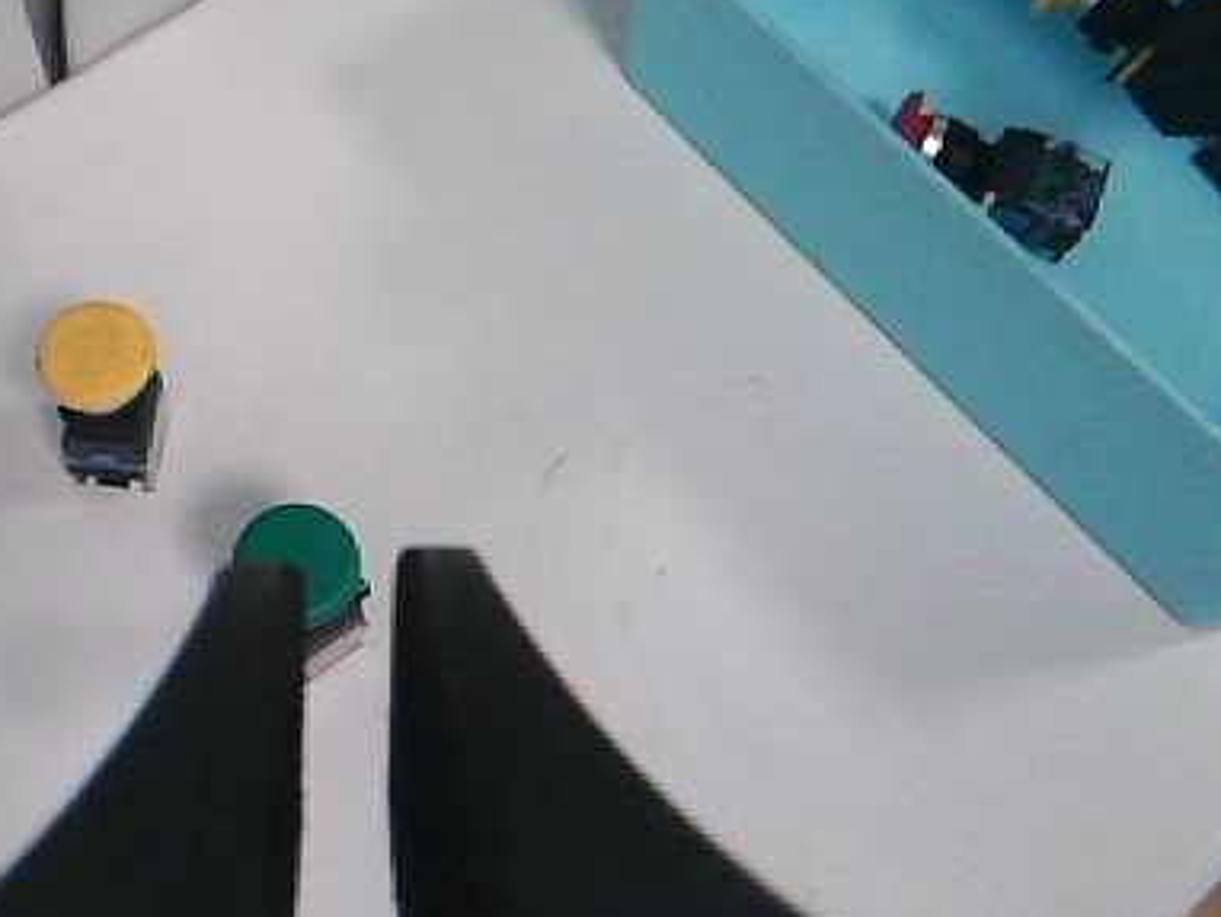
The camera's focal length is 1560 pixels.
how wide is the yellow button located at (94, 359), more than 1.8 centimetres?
yep

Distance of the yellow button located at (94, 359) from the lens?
Estimated at 49.4 centimetres.

